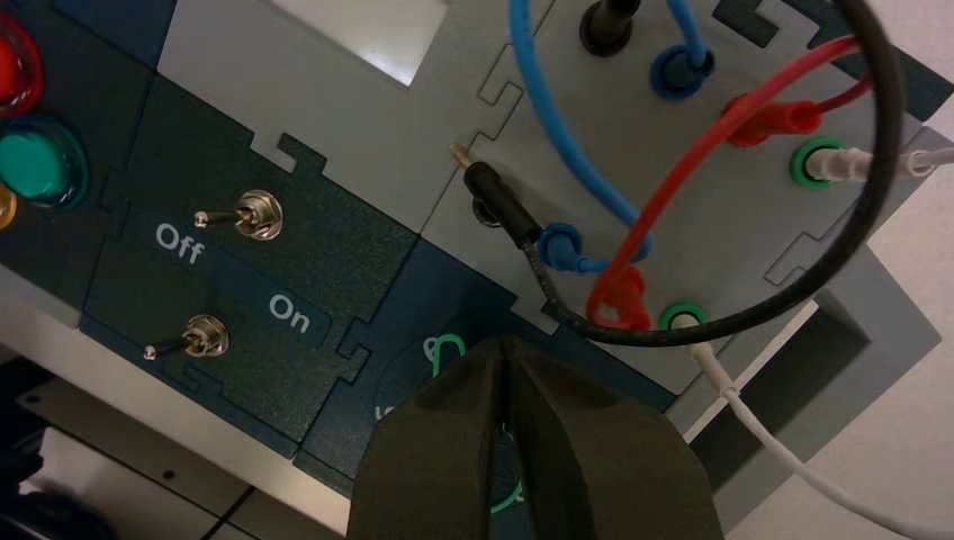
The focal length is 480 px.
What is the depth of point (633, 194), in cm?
13.9
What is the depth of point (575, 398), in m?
0.092
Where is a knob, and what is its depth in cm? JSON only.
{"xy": [257, 216], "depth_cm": 15.4}
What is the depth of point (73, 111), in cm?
15.9
